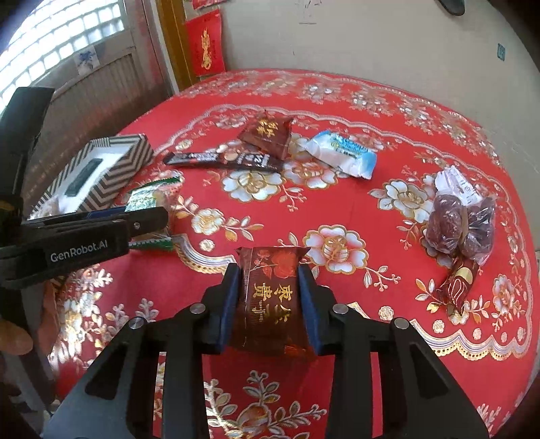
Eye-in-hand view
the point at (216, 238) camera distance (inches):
6.7
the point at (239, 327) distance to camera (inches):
3.7
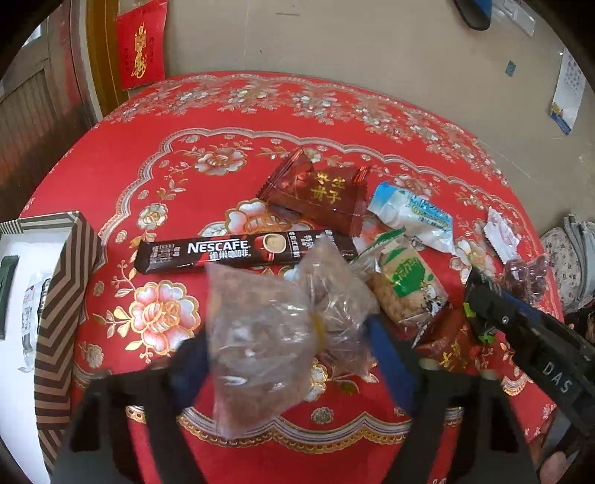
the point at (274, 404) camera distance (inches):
3.3
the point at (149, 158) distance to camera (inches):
7.4
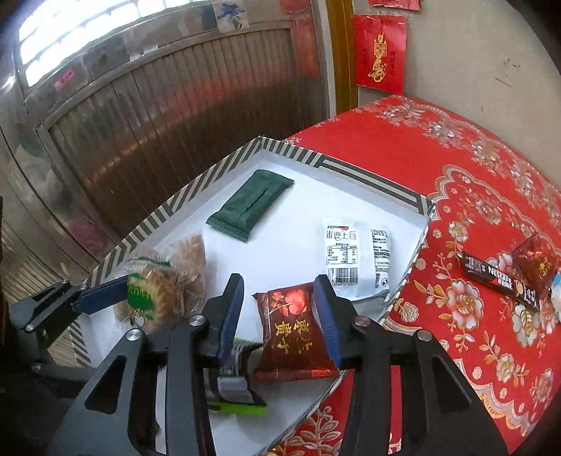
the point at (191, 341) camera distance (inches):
2.6
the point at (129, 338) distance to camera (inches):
2.3
